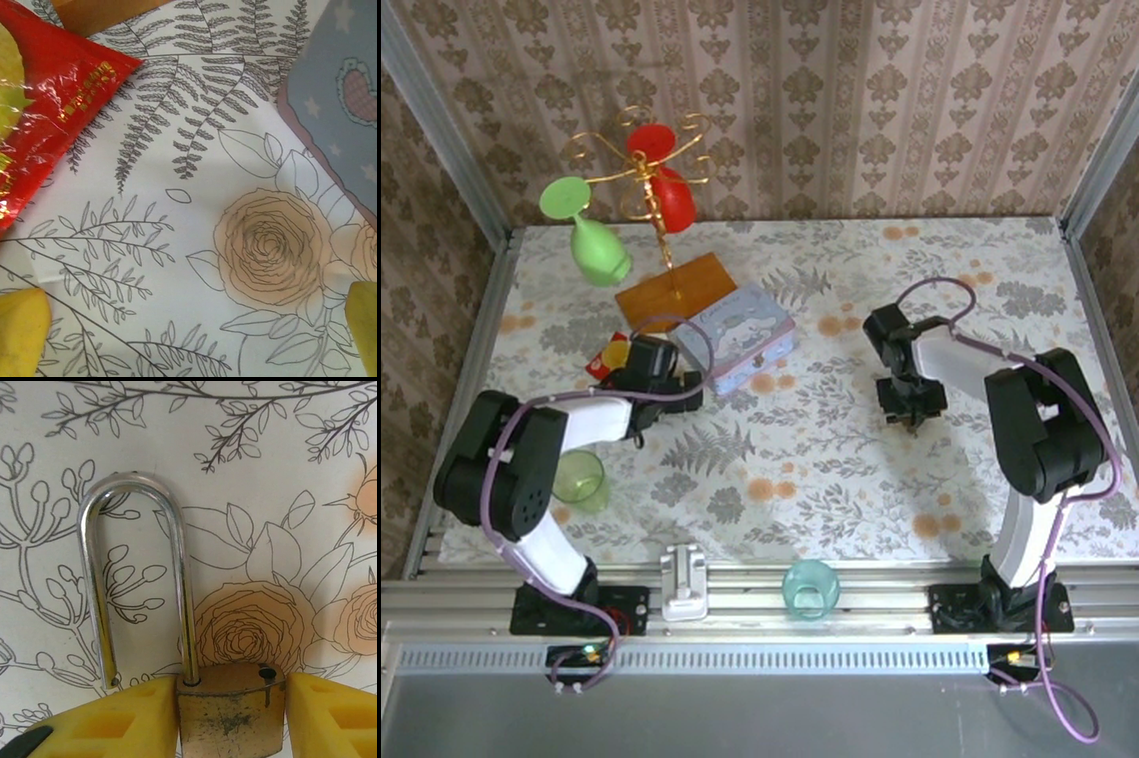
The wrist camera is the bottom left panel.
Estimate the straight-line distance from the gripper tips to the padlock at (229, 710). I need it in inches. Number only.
0.4
